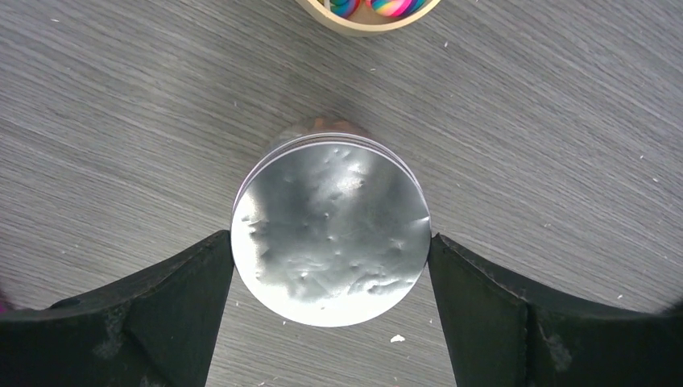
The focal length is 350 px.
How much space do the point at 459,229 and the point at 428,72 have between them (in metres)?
0.102

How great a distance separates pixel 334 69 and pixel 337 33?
0.018 m

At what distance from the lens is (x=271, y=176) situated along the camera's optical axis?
131 millimetres

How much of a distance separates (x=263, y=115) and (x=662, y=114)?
247 millimetres

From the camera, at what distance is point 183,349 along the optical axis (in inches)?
3.90

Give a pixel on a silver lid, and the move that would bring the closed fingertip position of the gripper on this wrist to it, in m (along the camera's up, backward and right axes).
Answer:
(330, 230), offset (0.005, 0.012, 0.000)

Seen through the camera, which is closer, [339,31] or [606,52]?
[339,31]

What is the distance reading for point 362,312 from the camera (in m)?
0.149

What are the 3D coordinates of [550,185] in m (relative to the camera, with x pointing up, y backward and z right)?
(0.008, -0.226, 0.140)

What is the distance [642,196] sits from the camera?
236 millimetres

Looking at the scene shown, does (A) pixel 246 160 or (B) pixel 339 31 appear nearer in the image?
(B) pixel 339 31

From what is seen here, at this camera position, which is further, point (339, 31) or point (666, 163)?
point (666, 163)

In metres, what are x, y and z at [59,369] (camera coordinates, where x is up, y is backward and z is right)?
(-0.028, -0.057, -0.046)

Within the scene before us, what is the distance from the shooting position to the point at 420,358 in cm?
26.2

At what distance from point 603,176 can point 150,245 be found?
294mm

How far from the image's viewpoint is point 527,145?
0.705 ft

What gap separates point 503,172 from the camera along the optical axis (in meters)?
0.219

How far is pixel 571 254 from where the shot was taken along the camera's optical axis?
0.245 m
